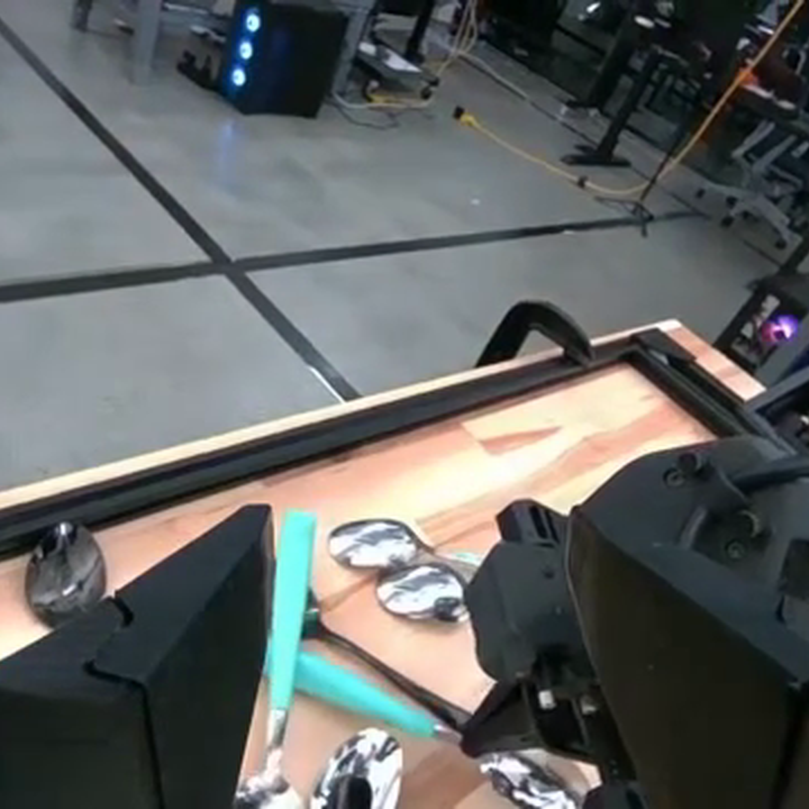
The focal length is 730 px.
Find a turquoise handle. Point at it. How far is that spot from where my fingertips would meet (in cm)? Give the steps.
Where the fingertips would meet: at (423, 539), depth ≈ 11.0 cm
Turquoise handle: at (300, 524), depth ≈ 42.3 cm
Ahead = object depth - fingertip depth = 42.3 - 11.0 = 31.3 cm
Right of the fingertips ≈ -4.2 cm
Down from the fingertips ≈ 4.6 cm
Distance = sqrt(ahead^2 + right^2 + down^2) = sqrt(31.3^2 + (-4.2)^2 + 4.6^2) = 31.9 cm
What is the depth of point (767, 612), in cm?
7.1
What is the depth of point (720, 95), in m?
3.865
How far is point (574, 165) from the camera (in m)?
4.355
